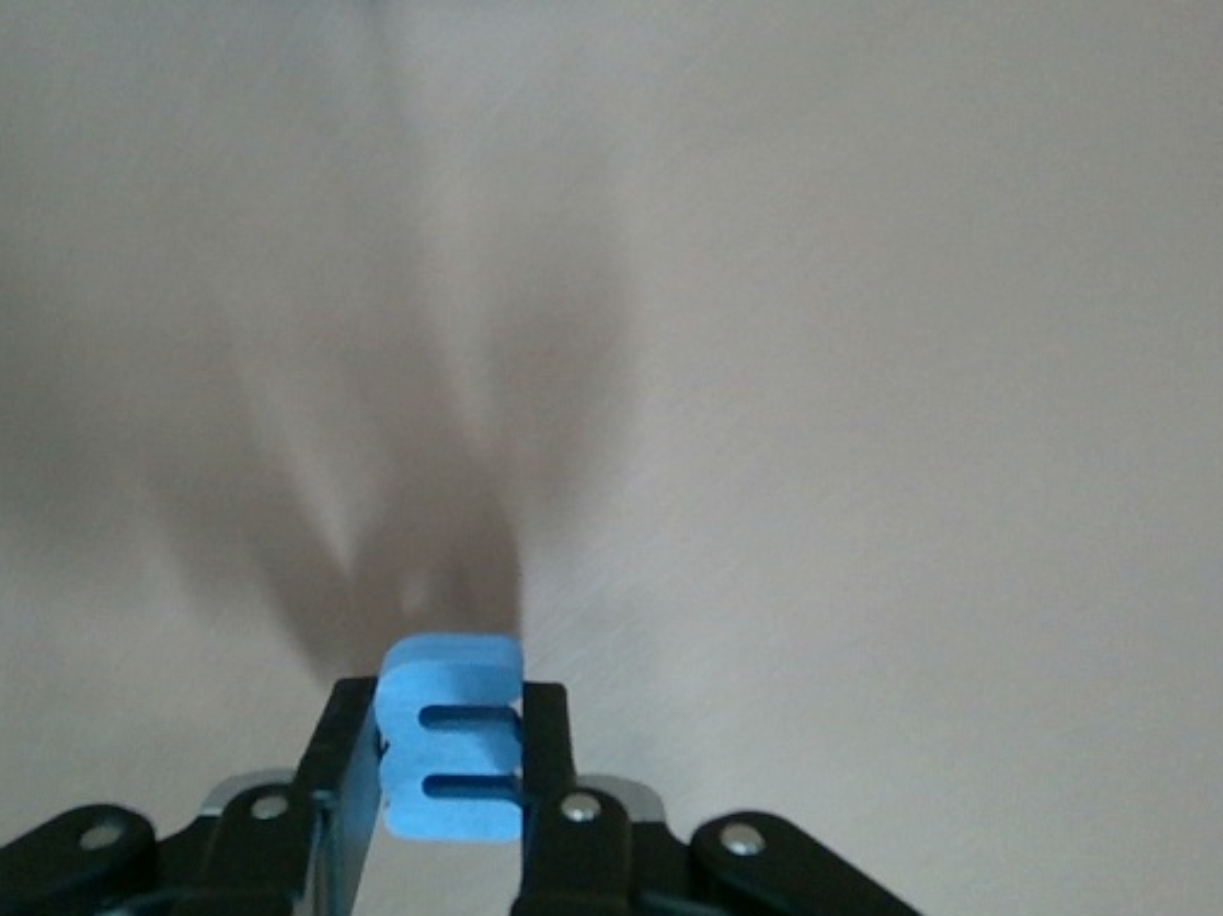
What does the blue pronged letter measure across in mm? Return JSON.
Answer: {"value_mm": 22}
